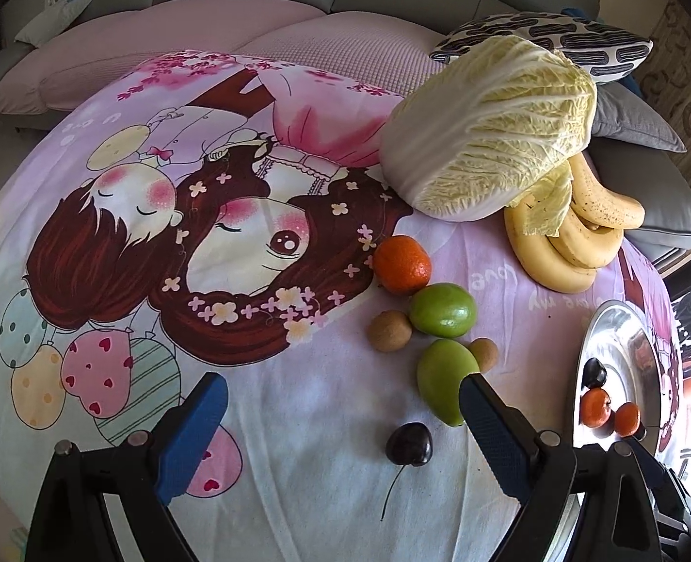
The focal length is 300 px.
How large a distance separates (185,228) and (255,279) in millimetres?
67

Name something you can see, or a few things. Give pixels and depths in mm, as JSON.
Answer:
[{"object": "green mango", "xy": [445, 380], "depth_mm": 155}, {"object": "cartoon-print cloth", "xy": [295, 519], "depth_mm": 127}, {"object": "dark cherry", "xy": [409, 444], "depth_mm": 146}, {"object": "mandarin", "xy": [402, 265], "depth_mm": 181}]

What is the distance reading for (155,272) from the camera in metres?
0.174

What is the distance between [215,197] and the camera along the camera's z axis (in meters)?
0.202

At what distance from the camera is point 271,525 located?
122mm

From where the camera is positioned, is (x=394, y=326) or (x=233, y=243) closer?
(x=394, y=326)

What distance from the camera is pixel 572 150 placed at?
0.131 m

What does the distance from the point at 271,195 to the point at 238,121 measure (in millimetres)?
100

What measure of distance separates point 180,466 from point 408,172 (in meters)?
0.208

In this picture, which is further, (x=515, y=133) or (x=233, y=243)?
(x=233, y=243)

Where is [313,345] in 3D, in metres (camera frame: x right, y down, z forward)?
(-0.019, 0.039, 0.175)

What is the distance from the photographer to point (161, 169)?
0.644ft

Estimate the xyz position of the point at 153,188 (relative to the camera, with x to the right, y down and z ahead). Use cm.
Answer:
(-14.9, -7.4, 18.9)

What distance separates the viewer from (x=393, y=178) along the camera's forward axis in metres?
0.215

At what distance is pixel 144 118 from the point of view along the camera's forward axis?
0.716 feet

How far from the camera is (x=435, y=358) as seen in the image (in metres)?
0.164

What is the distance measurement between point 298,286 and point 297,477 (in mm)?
119

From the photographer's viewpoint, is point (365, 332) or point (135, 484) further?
point (365, 332)
